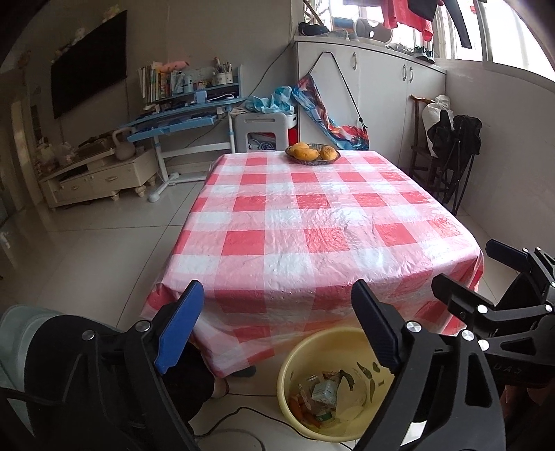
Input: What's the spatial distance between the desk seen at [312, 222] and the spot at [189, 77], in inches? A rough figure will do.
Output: Approximately 60 in.
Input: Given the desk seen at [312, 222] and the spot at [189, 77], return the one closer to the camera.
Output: The desk seen at [312, 222].
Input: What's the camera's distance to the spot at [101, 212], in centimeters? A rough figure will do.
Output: Approximately 124 cm.
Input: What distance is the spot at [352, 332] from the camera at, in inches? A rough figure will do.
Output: Approximately 13 in.
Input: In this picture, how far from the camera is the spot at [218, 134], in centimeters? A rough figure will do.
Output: Approximately 146 cm.
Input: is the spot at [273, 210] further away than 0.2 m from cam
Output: Yep.
